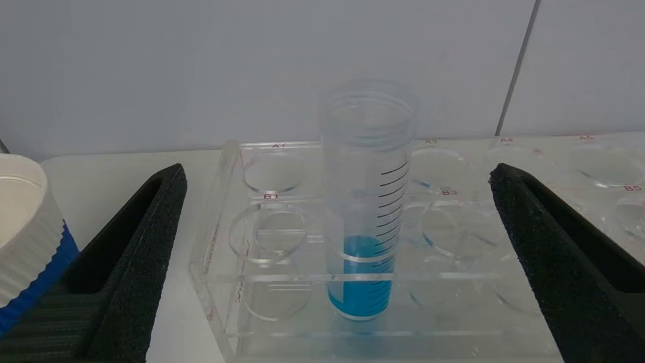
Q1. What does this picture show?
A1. It shows a transparent tube with blue at the bottom standing in a clear rack, seen between two dark gripper fingers.

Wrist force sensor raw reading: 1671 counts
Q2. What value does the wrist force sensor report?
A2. The wrist force sensor reports 1671 counts.

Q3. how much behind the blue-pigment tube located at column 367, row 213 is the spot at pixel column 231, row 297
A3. about 9.0 cm

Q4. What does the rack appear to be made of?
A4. Clear plastic, probably acrylic

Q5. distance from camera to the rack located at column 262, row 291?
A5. about 21.9 cm

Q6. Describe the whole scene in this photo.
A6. A clear rack with labelled round holes stands on a white surface in front of a pale wall, holding a see-through tube with some blue in its lower part. Two dark gripper fingers come in from the left and right sides. At the left edge there is also part of a round object with a white ridged rim and a blue section below.

